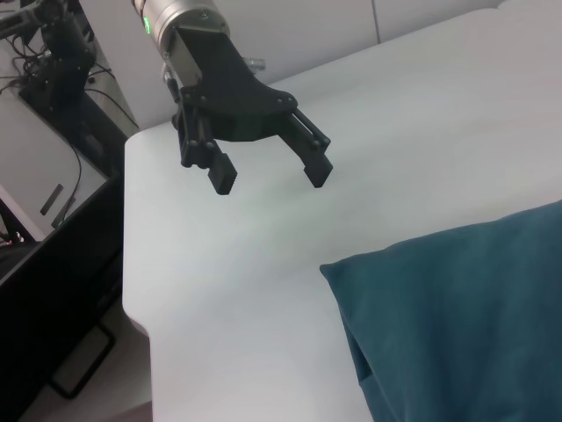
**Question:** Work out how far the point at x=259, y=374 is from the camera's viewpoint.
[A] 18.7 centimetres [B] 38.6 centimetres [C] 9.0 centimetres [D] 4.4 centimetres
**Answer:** B

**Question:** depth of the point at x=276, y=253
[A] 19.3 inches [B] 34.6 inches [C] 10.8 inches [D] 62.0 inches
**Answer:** A

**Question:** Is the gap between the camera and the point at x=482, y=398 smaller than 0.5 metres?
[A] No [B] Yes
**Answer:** B

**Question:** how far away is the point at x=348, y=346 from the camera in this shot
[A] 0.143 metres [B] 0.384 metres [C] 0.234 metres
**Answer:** B

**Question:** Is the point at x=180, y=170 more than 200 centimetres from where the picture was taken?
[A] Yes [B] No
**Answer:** B

